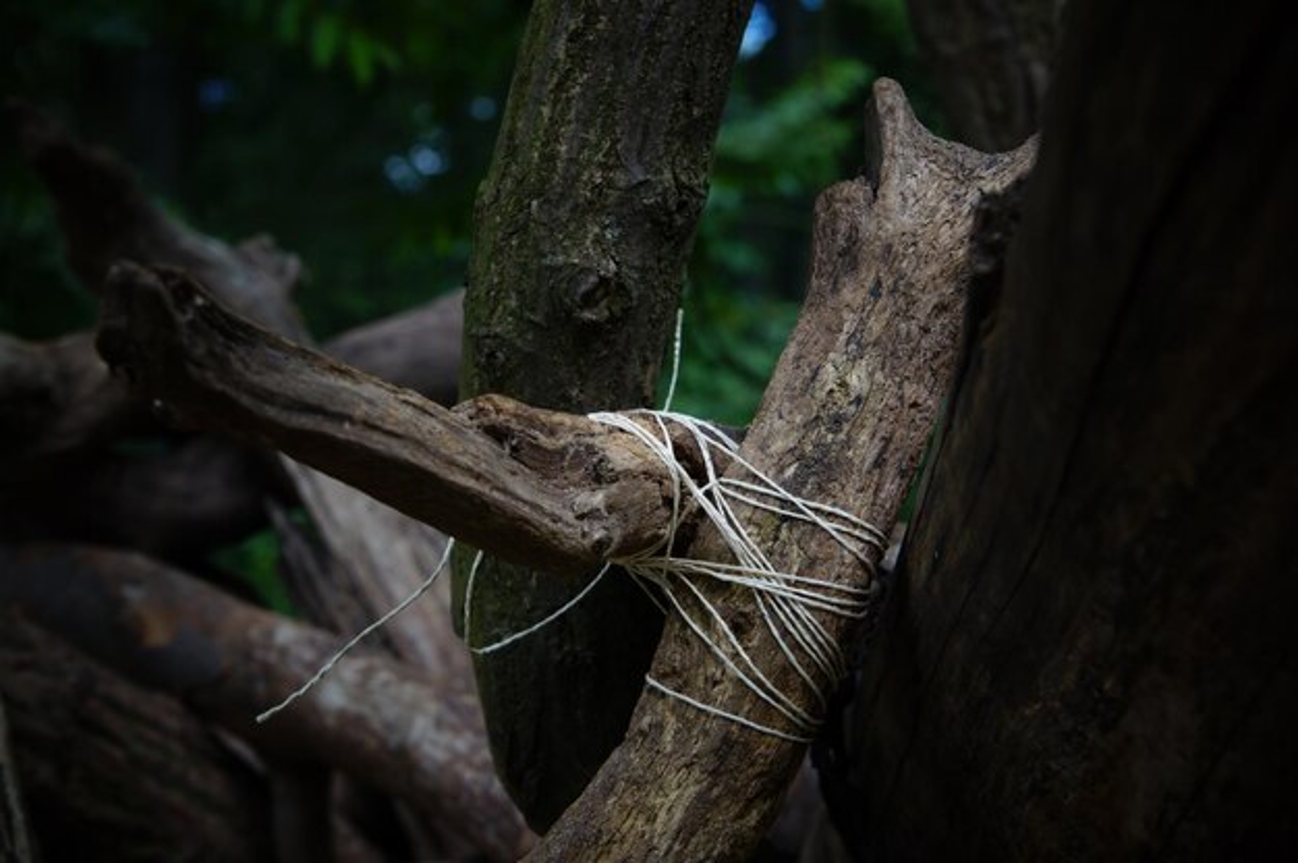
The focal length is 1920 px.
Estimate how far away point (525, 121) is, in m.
0.90
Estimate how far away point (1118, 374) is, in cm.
64.6
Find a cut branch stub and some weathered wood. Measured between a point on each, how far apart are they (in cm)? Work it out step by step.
Cut branch stub: pixel (390, 430), depth ≈ 71.7 cm
Weathered wood: pixel (820, 455), depth ≈ 83.7 cm
Gap in the image plane ≈ 17.1 cm
Depth gap = 83.7 - 71.7 = 12.0 cm
Distance = sqrt(gap in the image plane^2 + depth gap^2) = sqrt(17.1^2 + 12.0^2) = 20.9 cm
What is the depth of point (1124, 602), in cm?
68.3
